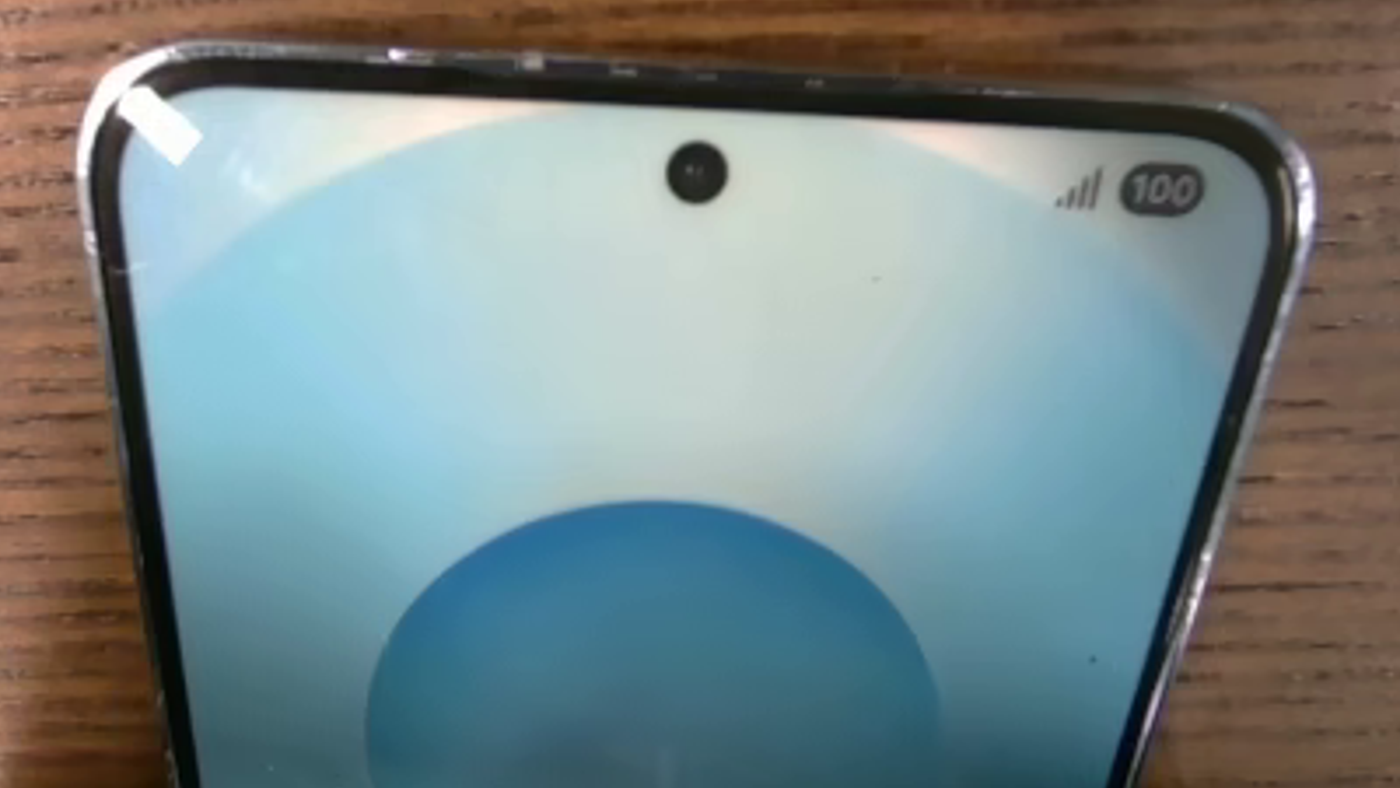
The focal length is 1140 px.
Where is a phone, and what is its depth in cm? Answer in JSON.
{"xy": [684, 390], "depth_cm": 7.4}
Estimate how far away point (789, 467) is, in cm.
7.6
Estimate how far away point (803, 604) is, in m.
0.081
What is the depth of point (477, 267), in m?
0.071
